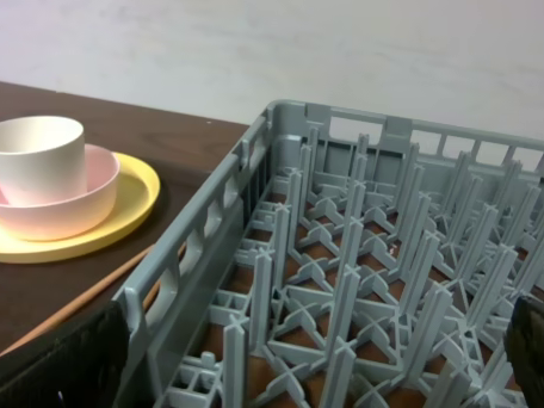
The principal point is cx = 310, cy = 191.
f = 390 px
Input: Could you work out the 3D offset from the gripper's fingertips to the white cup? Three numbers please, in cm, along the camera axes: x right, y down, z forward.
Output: [-21.1, -6.0, 20.5]
